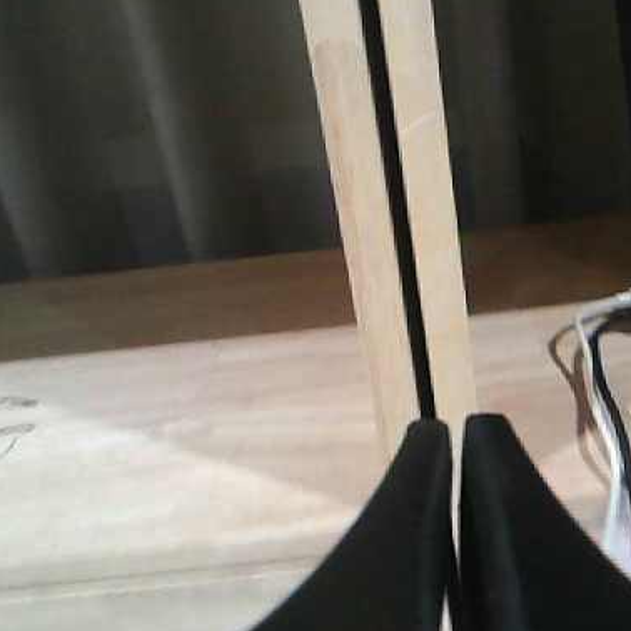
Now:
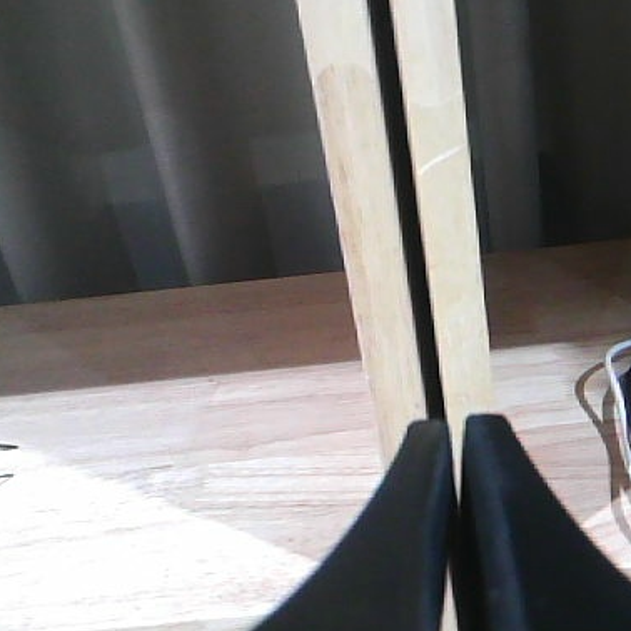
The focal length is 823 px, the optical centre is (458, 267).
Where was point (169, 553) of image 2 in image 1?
[181, 488]
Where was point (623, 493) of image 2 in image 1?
[588, 432]
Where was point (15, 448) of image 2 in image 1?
[36, 402]
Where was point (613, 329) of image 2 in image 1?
[583, 294]
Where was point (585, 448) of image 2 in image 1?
[555, 396]
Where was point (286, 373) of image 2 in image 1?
[283, 337]
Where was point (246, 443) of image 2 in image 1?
[248, 396]
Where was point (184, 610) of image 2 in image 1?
[196, 533]
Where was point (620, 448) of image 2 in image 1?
[587, 396]
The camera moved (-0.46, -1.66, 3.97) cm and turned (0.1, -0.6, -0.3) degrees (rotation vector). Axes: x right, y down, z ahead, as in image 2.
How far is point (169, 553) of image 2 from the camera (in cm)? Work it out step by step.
Same point in image 1: (181, 488)
Lens distortion: small
Without the rotation = (181, 488) rotated by (-0.1, 0.6, 0.3) degrees = (189, 487)
Shift in y = 487 - 553 = -66 px
Pixels from centre = 487 - 267 = 220 px
Depth = (focal length * move down - pixels from centre * move ahead) / shift = (823 * (-1.66) - 220 * 3.97) / (-66) = (-1366.18 - 873.4) / (-66) = -2239.58 / (-66) = 33.9 cm
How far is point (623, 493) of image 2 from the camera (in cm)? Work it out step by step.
Same point in image 1: (588, 432)
Lens distortion: small
Without the rotation = (588, 432) rotated by (-0.1, 0.6, 0.3) degrees = (596, 434)
Shift in y = 434 - 493 = -59 px
Pixels from centre = 434 - 267 = 167 px
Depth = (focal length * move down - pixels from centre * move ahead) / shift = (823 * (-1.66) - 167 * 3.97) / (-59) = (-1366.18 - 662.99) / (-59) = -2029.17 / (-59) = 34.4 cm
